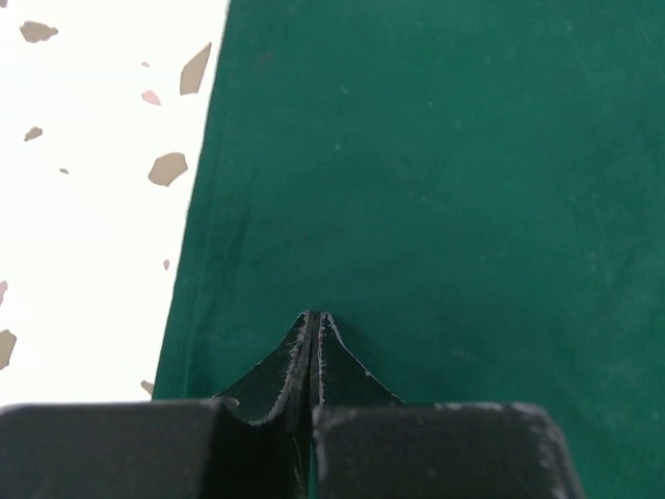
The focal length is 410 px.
Question: Which is closer to where the photo was taken from, point column 611, row 412 or point column 48, row 399?
Answer: point column 611, row 412

Question: Which is closer to where the photo was taken from, point column 600, row 194 or point column 26, row 218?
Answer: point column 600, row 194

Question: Along the viewing direction, how far away is point column 320, row 266? In inches, please.
Answer: 6.5 in

Question: What's the z-distance of point column 208, row 330 from the camera? In inches, please.
Answer: 6.6 in

Question: what depth is point column 257, row 37 at
In inches, please.
Answer: 6.9 in

